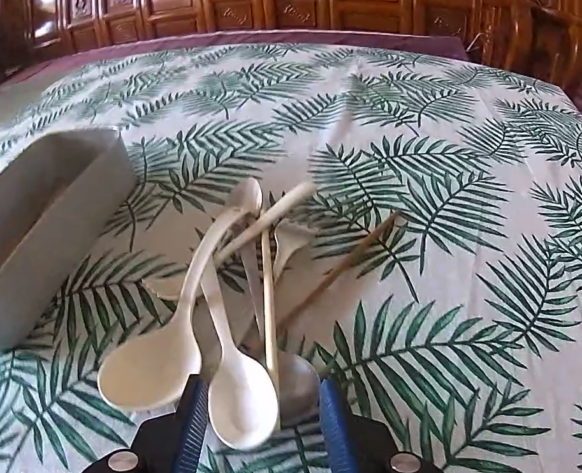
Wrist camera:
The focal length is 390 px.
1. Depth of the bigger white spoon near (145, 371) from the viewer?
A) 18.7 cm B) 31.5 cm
A
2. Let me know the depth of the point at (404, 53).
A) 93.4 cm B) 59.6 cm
B
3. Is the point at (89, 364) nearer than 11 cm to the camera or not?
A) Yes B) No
B
